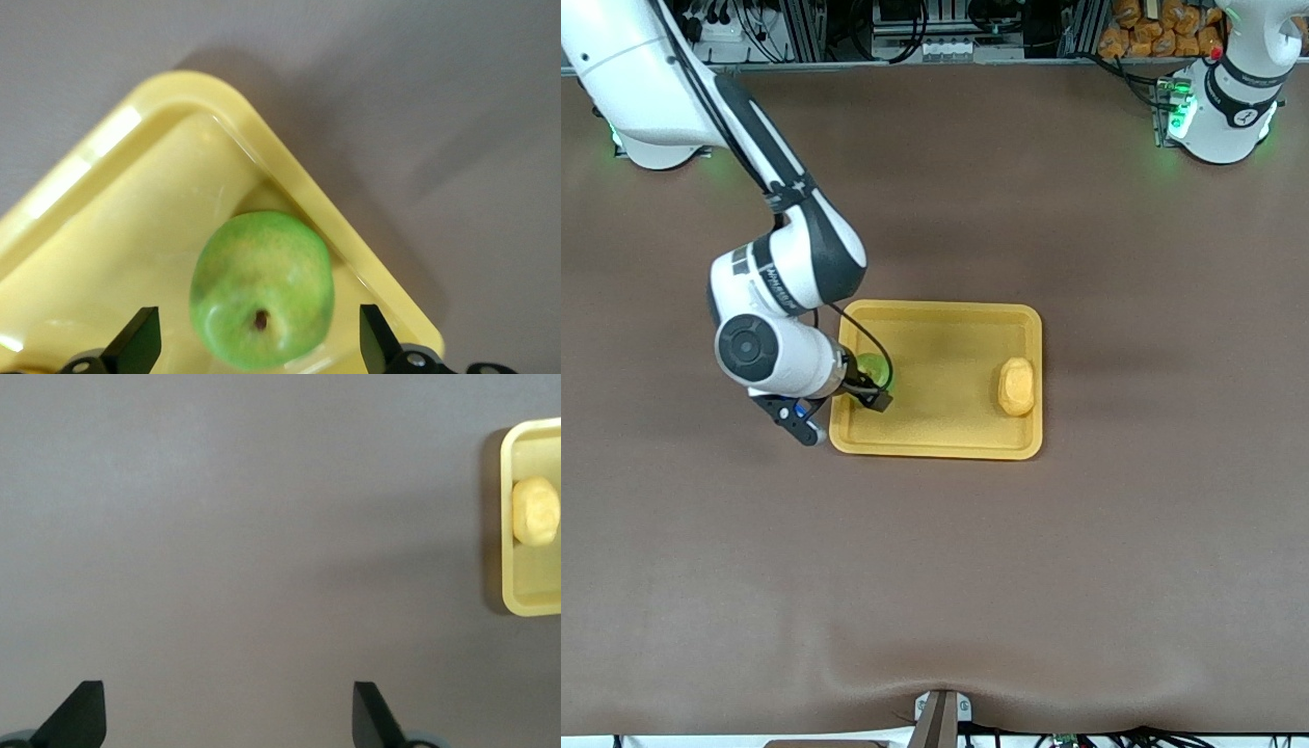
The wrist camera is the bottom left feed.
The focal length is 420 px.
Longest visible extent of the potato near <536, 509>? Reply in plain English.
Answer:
It comes to about 91 millimeters.
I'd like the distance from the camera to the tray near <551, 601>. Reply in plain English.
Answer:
588 millimeters.
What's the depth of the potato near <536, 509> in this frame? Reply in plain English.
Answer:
The depth is 538 millimeters.
